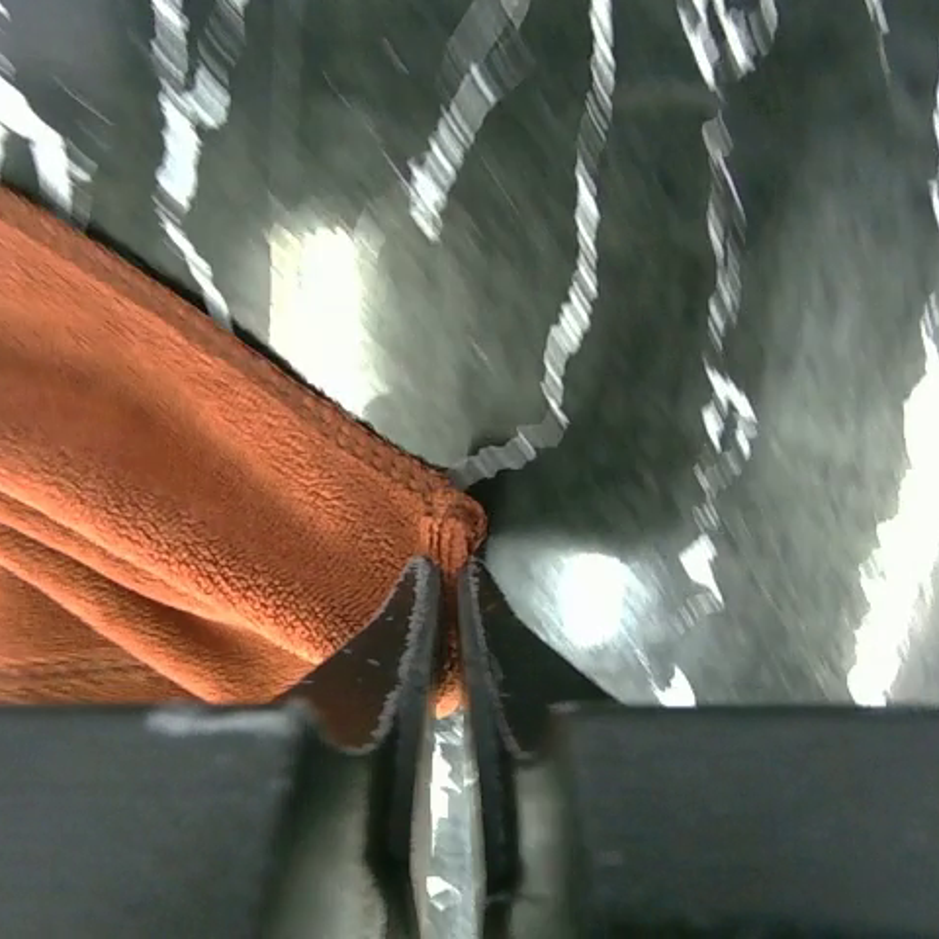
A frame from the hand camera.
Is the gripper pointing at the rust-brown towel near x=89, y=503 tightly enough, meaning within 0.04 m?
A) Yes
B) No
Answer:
B)
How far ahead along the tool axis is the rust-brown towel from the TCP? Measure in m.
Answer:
0.010 m.
